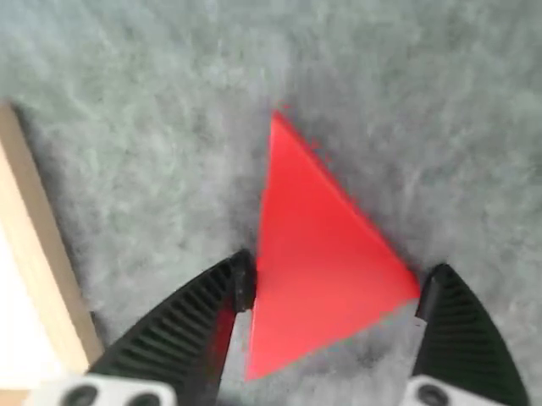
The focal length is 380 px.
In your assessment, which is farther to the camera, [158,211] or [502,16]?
[158,211]

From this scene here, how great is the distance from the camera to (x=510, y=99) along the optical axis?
3.58 inches

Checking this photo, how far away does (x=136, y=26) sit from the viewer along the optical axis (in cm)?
8.9

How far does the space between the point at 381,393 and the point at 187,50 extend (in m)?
0.137

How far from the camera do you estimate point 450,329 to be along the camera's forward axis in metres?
0.090

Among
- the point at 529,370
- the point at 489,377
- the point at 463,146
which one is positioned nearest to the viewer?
the point at 489,377

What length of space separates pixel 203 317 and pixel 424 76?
3.06 inches

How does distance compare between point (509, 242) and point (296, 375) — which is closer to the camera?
point (509, 242)

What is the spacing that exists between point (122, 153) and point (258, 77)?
4.2 cm

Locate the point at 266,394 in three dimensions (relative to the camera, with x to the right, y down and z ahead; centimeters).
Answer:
(0.0, 7.6, 15.0)

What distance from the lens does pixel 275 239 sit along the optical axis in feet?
0.354

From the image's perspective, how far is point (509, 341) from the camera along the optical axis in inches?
5.10

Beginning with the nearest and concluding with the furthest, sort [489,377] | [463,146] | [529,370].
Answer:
[489,377]
[463,146]
[529,370]

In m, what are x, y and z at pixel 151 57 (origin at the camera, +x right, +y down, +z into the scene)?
(-0.027, -0.033, 0.092)

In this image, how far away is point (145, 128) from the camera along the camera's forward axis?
3.94 inches

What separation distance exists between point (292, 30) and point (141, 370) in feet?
0.263

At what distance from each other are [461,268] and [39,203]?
0.122m

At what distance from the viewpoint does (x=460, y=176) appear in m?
0.101

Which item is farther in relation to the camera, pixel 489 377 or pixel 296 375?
pixel 296 375

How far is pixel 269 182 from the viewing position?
0.103 metres

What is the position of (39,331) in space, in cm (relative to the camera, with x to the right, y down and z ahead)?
(-7.9, 4.7, 13.5)

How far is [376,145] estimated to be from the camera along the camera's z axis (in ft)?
0.325

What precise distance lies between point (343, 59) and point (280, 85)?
1.6 centimetres
